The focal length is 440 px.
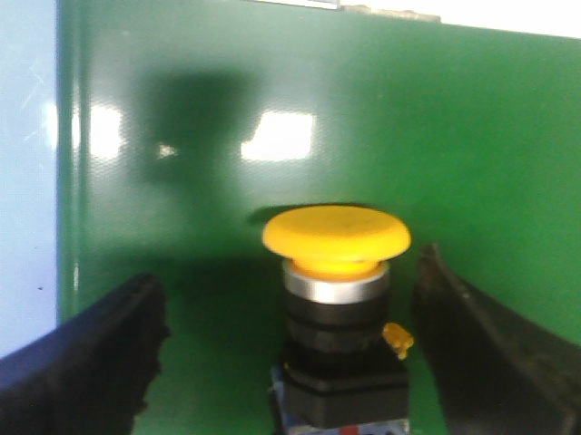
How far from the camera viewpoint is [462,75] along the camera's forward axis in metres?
0.14

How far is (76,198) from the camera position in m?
0.13

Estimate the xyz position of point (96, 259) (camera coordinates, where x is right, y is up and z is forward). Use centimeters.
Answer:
(-5.8, -1.8, 13.2)

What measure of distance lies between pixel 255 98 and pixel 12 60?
0.08 m

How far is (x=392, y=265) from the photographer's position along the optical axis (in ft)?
0.49

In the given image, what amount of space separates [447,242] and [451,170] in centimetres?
2.4

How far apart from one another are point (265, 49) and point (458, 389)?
102 millimetres

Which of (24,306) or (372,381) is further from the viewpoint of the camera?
(24,306)

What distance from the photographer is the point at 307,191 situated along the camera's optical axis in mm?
140

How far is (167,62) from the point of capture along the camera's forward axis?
0.417 ft

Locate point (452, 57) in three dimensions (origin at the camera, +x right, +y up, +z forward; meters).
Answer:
(0.051, 0.044, 0.142)

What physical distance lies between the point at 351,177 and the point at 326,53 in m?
0.04

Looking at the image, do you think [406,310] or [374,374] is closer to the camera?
[374,374]

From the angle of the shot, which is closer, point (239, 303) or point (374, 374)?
point (374, 374)

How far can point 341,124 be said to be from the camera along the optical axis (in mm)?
139

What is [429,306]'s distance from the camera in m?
0.12

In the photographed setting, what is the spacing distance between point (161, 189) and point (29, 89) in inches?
2.11

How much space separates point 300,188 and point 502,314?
2.70 inches

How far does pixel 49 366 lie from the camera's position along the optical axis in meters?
0.07

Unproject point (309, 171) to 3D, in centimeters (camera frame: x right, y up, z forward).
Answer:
(0.6, 0.8, 13.9)

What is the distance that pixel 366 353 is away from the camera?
123mm
